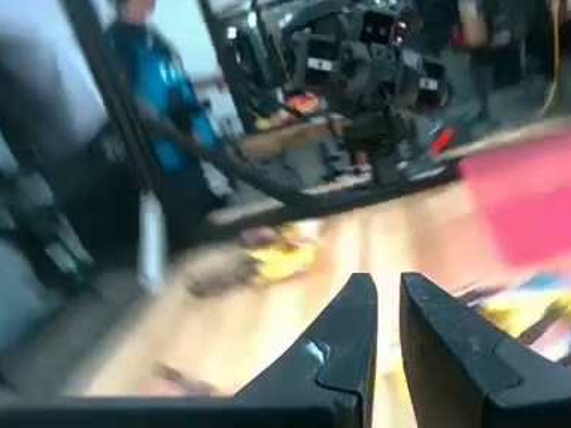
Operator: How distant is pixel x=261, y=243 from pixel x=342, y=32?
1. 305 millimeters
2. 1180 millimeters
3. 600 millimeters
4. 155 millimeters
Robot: 1
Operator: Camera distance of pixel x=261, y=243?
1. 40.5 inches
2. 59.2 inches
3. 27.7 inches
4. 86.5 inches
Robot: 3
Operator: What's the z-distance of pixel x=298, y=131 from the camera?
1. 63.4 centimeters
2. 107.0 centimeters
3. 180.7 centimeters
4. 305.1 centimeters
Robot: 3
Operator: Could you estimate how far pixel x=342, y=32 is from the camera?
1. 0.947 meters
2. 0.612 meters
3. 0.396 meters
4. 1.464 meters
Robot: 2
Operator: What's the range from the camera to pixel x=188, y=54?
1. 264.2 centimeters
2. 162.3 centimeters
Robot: 1
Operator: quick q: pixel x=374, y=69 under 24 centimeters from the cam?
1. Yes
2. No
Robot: 2
